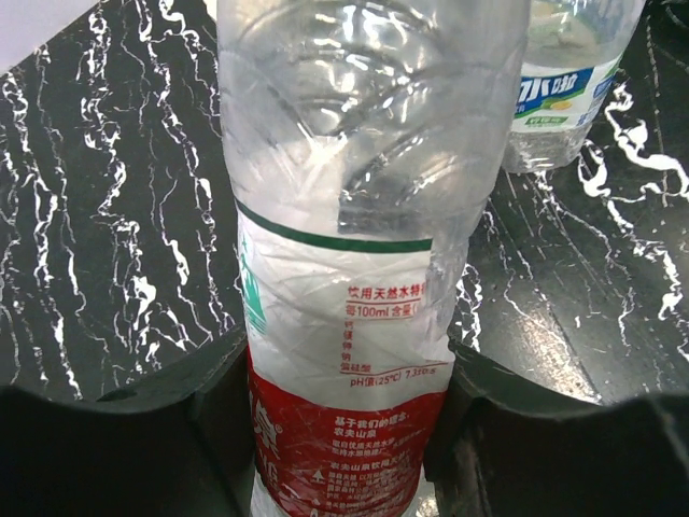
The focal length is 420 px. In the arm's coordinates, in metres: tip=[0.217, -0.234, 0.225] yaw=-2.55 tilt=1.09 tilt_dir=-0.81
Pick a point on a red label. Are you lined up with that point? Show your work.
Red label: pixel (328, 462)
Spot straight below the gripper: (340, 316)
Offset right in the picture ≈ 0.015 m (measured parallel to the ground, though from here the point appears left of the landing spot)
Offset up in the picture ≈ -0.034 m
Picture right, in the arm's axes = (cos(yaw), sin(yaw)) = (cos(-2.55), sin(-2.55)) = (-0.830, -0.558)
Picture up, in the arm's axes = (-sin(yaw), cos(yaw)) = (0.558, -0.830)
Move = offset right × picture right + offset up × picture up = 0.015 × (-0.830, -0.558) + (-0.034) × (0.558, -0.830) = (-0.031, 0.020) m
Goal = tip + move = (0.217, -0.234) + (-0.031, 0.020) = (0.186, -0.214) m
Distance to move = √((-0.031)² + 0.020²) = 0.037 m
Lined up (within 0.02 m)? 0.037 ≥ 0.02, so no
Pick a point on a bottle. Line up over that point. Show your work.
Bottle: pixel (579, 38)
Spot straight below the gripper: (340, 316)
Offset right in the picture ≈ 0.100 m
Offset up in the picture ≈ 0.134 m
Picture right, in the arm's axes = (cos(yaw), sin(yaw)) = (cos(-2.55), sin(-2.55)) = (-0.830, -0.558)
Picture up, in the arm's axes = (-sin(yaw), cos(yaw)) = (0.558, -0.830)
Move = offset right × picture right + offset up × picture up = 0.100 × (-0.830, -0.558) + 0.134 × (0.558, -0.830) = (-0.008, -0.167) m
Goal = tip + move = (0.217, -0.234) + (-0.008, -0.167) = (0.209, -0.401) m
Distance to move = √((-0.008)² + (-0.167)²) = 0.167 m
Lined up already (within 0.02 m)? 0.167 ≥ 0.02, so no
